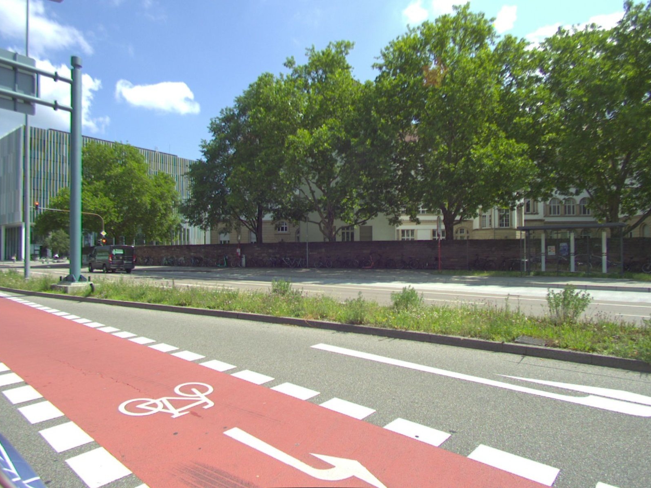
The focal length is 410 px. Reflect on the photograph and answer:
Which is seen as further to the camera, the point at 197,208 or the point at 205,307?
the point at 197,208

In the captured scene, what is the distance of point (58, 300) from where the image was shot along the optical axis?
39.1ft

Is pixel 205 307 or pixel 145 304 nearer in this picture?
pixel 205 307

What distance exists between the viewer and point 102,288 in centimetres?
1199

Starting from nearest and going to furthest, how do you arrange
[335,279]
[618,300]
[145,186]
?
[618,300] < [335,279] < [145,186]

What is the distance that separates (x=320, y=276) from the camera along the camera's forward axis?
26.2 m

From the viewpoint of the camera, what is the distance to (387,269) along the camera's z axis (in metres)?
32.2

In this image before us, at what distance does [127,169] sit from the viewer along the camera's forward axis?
49302 millimetres

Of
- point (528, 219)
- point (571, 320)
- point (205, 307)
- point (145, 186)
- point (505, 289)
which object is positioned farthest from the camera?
point (528, 219)

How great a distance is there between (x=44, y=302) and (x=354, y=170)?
64.5 ft

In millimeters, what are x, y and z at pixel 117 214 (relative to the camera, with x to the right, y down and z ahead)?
(-25215, -3524, 48939)

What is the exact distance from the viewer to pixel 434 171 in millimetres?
26652

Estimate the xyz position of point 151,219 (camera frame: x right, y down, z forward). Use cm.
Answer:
(-2306, -311, 5359)

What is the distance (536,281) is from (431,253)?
12257 millimetres

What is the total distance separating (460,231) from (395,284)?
41.5 m

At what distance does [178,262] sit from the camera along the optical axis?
1709 inches

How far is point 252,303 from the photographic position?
8844mm

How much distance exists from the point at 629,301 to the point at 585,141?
12.2 meters

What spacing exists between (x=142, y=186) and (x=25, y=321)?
44.9 metres

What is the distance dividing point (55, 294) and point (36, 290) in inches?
71.6

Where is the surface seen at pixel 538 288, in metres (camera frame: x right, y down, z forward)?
(9.06, 1.83, 17.42)

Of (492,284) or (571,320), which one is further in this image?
(492,284)

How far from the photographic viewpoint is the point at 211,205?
112 ft
